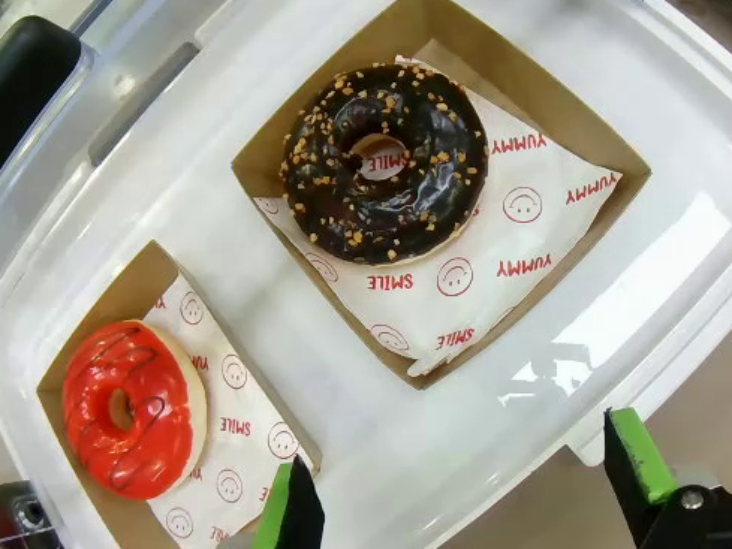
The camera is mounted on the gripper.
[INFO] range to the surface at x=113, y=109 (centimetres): 29
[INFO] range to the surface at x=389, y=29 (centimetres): 24
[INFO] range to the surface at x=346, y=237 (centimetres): 23
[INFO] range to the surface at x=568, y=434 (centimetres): 20
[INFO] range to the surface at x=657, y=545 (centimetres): 7
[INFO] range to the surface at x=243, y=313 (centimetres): 27
